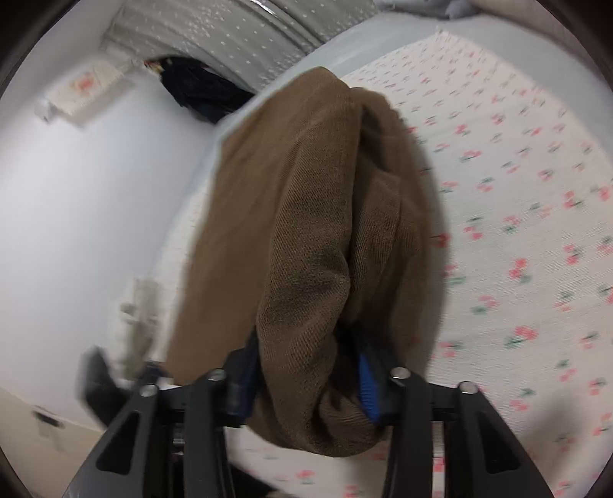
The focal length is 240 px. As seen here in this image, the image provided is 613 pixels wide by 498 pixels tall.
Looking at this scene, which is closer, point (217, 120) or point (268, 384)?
point (268, 384)

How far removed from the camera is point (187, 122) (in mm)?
1821

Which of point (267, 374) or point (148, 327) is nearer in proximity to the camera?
point (267, 374)

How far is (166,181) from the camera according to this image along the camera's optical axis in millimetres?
1620

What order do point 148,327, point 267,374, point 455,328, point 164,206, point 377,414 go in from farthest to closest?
point 164,206 → point 148,327 → point 455,328 → point 267,374 → point 377,414

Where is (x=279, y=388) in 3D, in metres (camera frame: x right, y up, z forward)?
(-0.011, -0.047, 0.085)

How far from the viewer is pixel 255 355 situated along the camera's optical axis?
0.300 ft

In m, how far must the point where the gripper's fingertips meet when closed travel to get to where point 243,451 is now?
0.168

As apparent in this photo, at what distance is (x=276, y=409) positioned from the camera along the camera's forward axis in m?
0.087

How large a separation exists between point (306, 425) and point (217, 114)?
255.0 centimetres

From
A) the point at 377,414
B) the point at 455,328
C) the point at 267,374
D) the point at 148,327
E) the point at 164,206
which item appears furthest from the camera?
the point at 164,206

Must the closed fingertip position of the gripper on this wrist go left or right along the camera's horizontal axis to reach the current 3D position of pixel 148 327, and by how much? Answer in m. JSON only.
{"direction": "left", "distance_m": 0.487}

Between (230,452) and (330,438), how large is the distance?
0.622 ft

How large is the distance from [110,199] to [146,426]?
1.914 metres

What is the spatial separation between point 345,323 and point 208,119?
2583 mm

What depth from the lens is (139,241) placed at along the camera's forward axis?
1.399 meters

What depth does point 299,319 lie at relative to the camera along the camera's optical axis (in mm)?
89

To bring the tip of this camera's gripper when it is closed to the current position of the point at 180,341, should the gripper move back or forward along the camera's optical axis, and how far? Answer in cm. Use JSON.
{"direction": "forward", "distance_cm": 8.4}

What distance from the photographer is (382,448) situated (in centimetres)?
11.1

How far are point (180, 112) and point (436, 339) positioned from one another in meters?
2.701

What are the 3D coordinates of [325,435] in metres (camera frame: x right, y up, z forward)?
(0.007, -0.069, 0.081)

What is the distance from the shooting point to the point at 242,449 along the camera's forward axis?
0.181 metres

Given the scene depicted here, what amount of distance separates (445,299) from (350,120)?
11.5 cm

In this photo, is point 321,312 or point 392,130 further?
point 392,130

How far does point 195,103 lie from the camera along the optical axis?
164.9cm

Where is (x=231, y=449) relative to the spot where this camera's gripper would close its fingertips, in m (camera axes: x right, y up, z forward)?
(-0.084, -0.156, 0.060)

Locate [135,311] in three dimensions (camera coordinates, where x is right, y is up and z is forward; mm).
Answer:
(-527, -128, 575)
